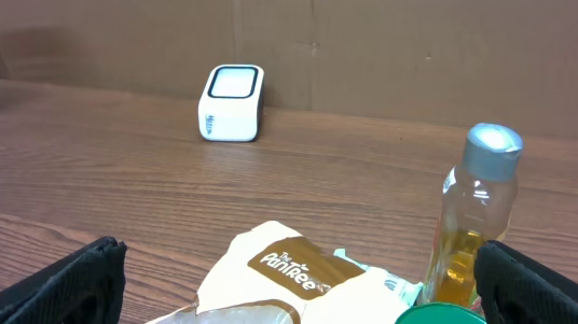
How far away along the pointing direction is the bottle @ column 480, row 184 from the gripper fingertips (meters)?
Around 0.105 m forward.
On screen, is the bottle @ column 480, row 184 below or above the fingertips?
The bottle @ column 480, row 184 appears above the fingertips in the image.
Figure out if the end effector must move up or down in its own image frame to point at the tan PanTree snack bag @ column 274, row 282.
In the picture, down.
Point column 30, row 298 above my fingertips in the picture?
No.
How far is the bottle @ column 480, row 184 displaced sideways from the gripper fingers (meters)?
I'd say 0.103 m right.
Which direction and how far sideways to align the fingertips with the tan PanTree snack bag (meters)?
Should be 0.024 m left.
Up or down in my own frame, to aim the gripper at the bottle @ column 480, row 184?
The gripper should go down.
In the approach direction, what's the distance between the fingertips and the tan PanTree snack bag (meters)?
Something like 0.103 m.
